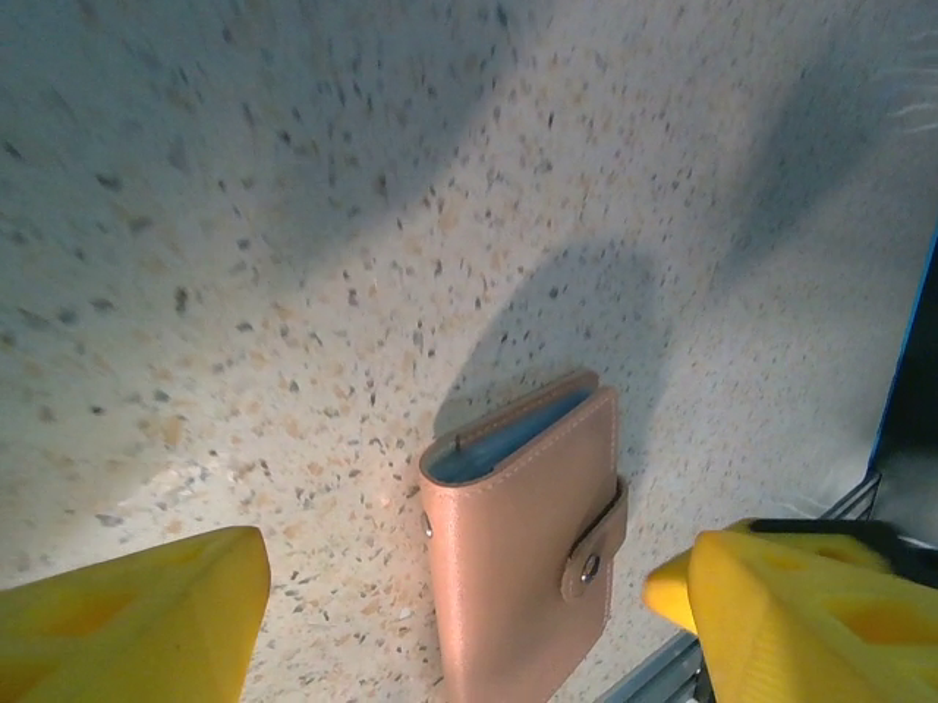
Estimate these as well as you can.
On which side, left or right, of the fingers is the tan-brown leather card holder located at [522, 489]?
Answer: Right.
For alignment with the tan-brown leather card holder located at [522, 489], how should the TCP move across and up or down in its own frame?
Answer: 1.2 cm right, 2.6 cm down.
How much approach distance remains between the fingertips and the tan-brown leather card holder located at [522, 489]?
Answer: 4.7 cm.
